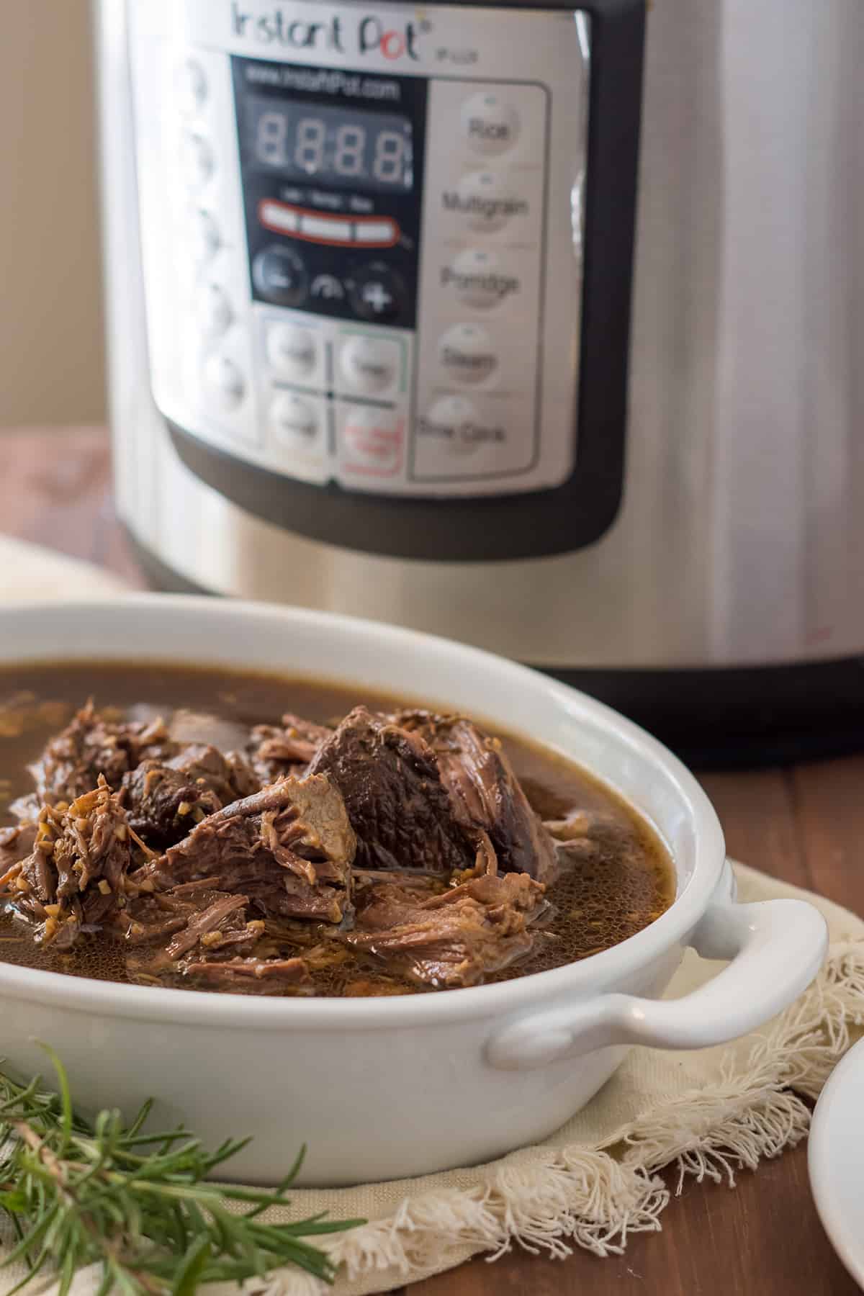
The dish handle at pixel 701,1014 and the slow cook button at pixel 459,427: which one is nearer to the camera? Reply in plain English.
The dish handle is closer.
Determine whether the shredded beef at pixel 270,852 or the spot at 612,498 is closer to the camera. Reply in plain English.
That would be the shredded beef at pixel 270,852.
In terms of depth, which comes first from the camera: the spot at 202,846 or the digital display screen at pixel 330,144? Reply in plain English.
The spot at 202,846, I think.
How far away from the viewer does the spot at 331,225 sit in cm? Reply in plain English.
About 81.0cm from the camera.
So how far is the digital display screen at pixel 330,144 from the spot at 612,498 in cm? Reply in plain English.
They're about 14.3cm apart.
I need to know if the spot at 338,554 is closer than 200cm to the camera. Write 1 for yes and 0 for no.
1
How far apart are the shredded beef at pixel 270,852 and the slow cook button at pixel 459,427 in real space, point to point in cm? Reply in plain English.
That's roughly 20.0cm.
